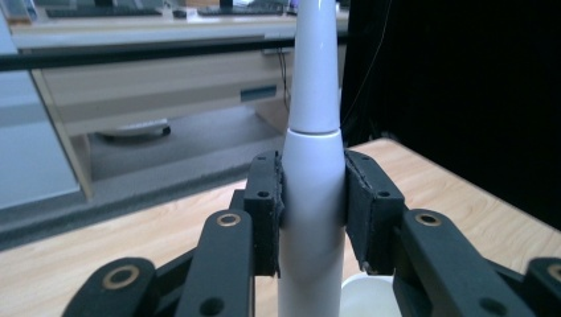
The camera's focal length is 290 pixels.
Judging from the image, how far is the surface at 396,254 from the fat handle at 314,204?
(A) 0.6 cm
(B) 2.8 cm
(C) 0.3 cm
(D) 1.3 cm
B
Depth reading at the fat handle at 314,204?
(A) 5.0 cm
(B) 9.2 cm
B
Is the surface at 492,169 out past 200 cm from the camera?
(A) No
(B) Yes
A
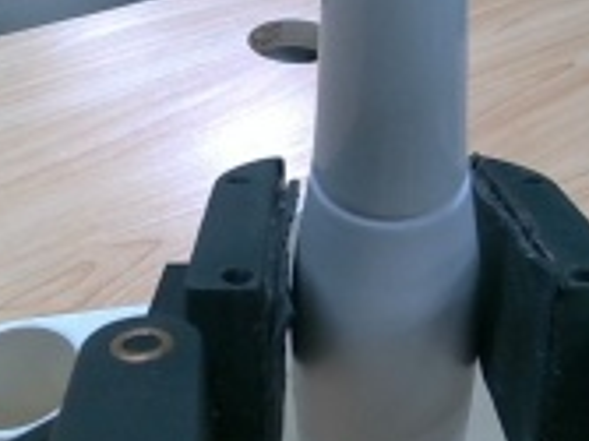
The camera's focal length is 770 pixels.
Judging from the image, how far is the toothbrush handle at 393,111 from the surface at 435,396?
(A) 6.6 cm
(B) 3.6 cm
B
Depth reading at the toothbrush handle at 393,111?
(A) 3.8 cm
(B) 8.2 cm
B
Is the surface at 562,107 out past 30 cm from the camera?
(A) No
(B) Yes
B
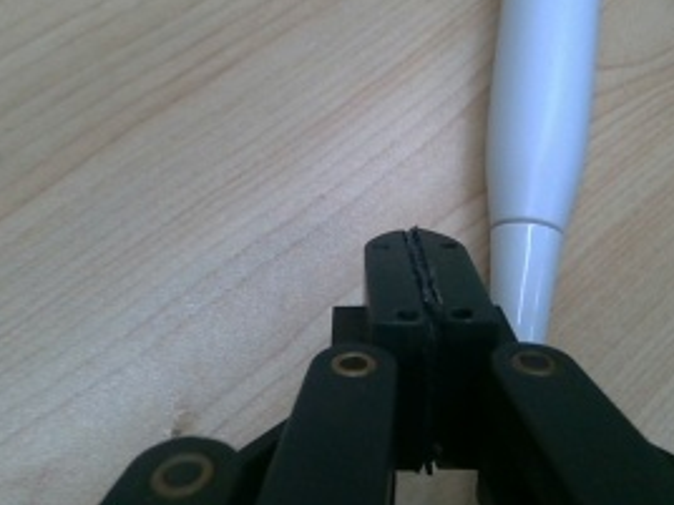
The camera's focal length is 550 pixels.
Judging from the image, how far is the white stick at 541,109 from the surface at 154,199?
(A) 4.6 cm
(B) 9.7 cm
B
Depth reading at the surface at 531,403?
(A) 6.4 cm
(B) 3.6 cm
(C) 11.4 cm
A
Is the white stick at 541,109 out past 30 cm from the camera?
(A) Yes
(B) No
B
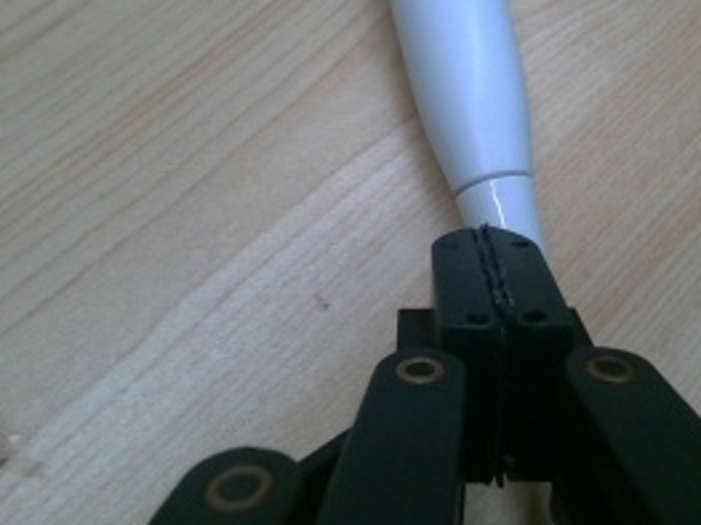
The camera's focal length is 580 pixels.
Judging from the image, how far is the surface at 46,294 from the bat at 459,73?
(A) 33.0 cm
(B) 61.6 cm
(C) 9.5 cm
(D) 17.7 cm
C
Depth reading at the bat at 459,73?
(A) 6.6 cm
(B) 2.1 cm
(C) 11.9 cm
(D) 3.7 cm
C
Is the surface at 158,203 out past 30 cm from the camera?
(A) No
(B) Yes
A
